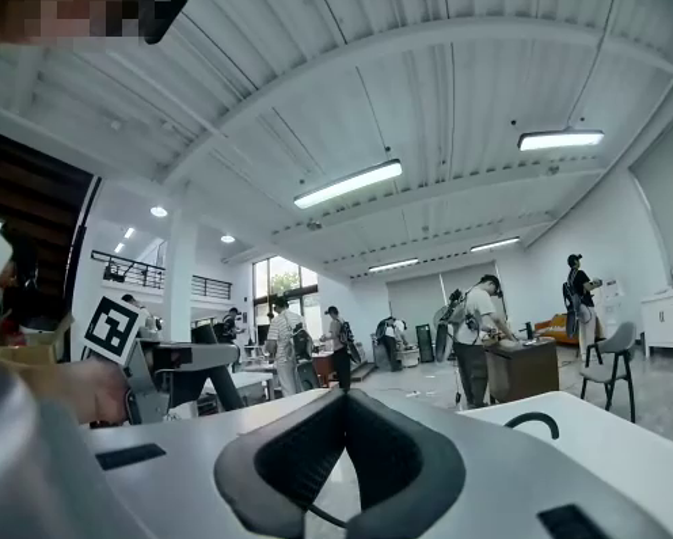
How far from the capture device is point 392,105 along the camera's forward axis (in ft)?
5.134

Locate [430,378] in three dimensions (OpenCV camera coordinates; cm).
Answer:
(186.7, 213.4, 349.4)

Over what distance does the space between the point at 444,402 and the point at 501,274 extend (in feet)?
12.998

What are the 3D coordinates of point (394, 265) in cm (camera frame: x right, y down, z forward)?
(140.7, -11.2, 490.4)

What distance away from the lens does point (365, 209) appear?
2963 mm

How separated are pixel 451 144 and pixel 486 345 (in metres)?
2.349

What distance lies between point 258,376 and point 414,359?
4.394 metres

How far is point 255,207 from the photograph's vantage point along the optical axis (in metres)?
2.815

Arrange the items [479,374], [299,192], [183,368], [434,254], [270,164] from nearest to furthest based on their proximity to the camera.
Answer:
[183,368], [479,374], [270,164], [299,192], [434,254]

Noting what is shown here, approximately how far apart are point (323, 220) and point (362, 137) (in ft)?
4.901

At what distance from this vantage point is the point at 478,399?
168.5 cm

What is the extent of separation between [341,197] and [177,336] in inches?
103.06

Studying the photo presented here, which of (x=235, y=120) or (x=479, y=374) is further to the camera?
(x=479, y=374)

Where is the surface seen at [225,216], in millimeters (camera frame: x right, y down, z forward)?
(-1586, -777, 2757)

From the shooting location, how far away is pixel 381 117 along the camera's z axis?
1.695m

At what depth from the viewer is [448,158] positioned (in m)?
2.167

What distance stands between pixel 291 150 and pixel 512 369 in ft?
9.874

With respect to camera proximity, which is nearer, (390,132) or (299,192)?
(390,132)

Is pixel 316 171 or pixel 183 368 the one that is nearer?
pixel 183 368

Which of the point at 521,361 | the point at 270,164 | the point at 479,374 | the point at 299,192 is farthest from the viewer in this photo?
the point at 299,192

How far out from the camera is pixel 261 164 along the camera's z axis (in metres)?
2.117

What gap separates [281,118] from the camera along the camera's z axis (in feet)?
5.342

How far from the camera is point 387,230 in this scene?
395.5cm
